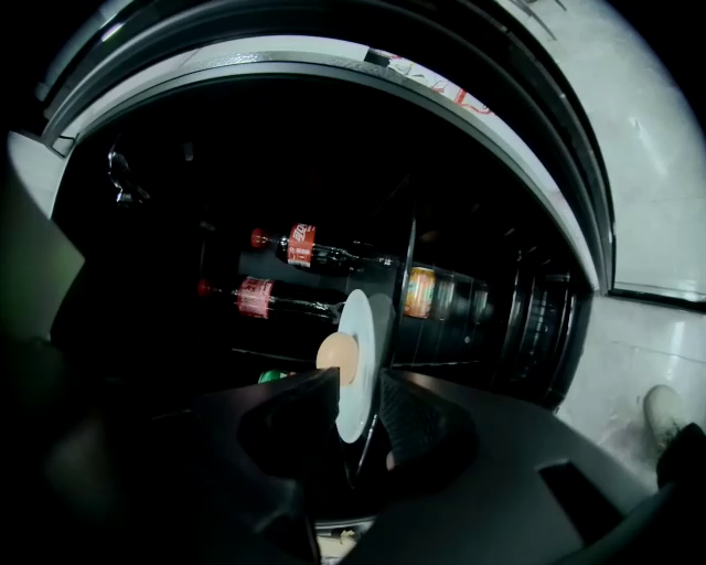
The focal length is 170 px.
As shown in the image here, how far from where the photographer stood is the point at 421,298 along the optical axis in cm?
35.2

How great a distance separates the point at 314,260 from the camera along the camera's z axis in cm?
22.9

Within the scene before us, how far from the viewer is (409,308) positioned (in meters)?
0.36

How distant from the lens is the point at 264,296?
217 mm

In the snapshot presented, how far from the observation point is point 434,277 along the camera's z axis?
0.36 meters

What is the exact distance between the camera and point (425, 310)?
0.35 metres

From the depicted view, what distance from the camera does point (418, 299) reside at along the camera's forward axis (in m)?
0.35

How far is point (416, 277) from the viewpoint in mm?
355

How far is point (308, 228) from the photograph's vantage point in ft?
0.71
